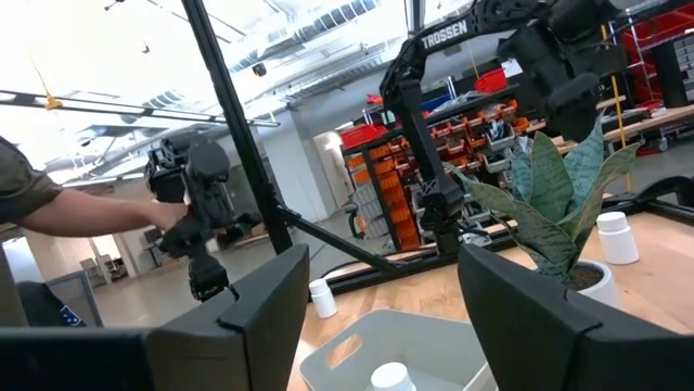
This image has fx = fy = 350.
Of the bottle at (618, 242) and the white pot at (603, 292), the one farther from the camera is the bottle.
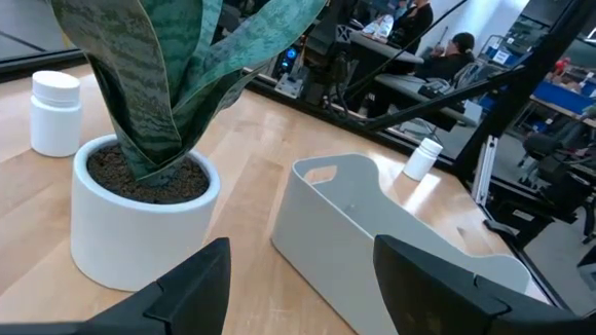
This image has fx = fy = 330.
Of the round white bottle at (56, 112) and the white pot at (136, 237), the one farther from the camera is the round white bottle.
